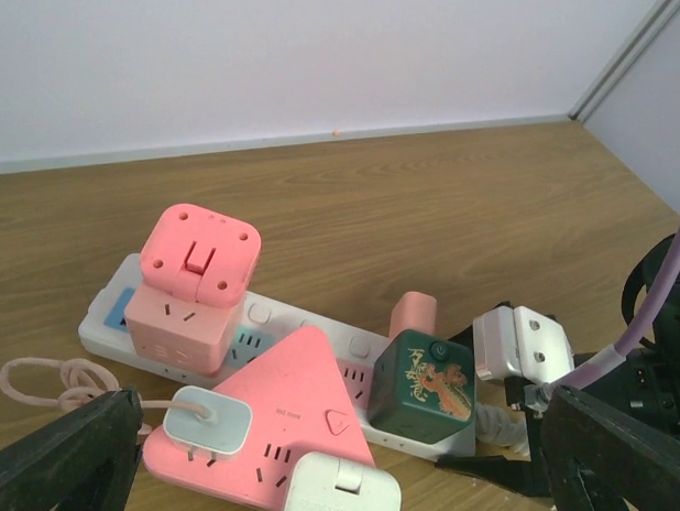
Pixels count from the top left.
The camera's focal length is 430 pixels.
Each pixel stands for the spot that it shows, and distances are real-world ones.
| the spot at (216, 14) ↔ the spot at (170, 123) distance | 4.8 inches |
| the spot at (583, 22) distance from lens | 24.4 inches |
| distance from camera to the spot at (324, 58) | 18.5 inches |
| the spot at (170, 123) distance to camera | 17.7 inches |
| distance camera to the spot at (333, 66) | 19.1 inches |
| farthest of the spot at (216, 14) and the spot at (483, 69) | the spot at (483, 69) |
